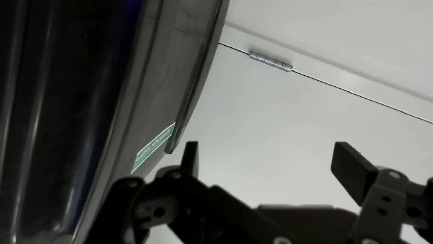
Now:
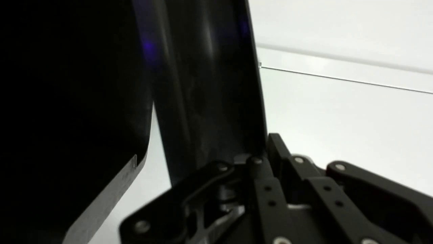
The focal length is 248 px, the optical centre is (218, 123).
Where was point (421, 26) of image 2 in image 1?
out of view
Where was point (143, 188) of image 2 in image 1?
hidden
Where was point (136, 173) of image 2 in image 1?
hidden
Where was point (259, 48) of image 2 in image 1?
[294, 52]
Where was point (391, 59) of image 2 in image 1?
[424, 89]
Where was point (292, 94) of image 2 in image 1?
[315, 103]
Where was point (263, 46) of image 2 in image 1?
[298, 50]
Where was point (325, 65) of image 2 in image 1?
[355, 81]
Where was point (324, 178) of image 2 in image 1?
on the gripper
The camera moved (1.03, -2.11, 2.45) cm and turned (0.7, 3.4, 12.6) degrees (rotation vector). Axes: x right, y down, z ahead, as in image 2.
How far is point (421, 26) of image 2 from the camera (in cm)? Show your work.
In image 1: out of view, so can't triangulate
Depth ≈ 63.0 cm
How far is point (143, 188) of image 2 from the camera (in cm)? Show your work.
In image 1: hidden, so can't triangulate
Depth ≈ 70.2 cm
